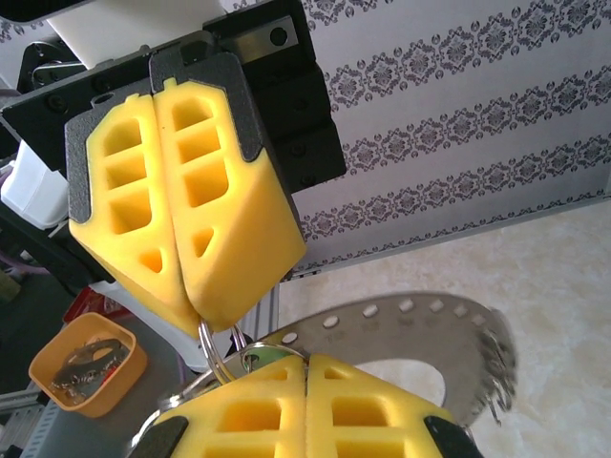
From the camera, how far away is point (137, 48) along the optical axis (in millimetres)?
126

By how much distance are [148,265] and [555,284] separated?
69.3cm

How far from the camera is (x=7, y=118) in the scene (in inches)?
4.54

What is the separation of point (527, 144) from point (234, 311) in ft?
2.542

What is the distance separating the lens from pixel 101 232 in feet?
0.281

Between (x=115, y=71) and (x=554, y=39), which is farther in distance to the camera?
(x=554, y=39)

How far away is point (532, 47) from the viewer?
0.592 meters

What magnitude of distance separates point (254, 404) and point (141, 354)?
770mm

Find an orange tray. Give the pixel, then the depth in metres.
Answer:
(87, 366), 0.792 metres

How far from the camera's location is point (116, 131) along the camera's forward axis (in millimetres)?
99

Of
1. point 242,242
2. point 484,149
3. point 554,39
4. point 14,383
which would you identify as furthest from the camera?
point 14,383

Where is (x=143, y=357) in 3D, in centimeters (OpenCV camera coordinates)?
(-32.4, 24.9, 74.7)

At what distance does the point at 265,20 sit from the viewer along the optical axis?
4.98 inches

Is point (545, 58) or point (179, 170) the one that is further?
point (545, 58)

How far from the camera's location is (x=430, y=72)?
0.612 m

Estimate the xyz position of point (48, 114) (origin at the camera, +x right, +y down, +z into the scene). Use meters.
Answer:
(-0.081, -0.038, 0.117)

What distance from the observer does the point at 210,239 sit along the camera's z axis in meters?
0.083

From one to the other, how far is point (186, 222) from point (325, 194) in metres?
0.684
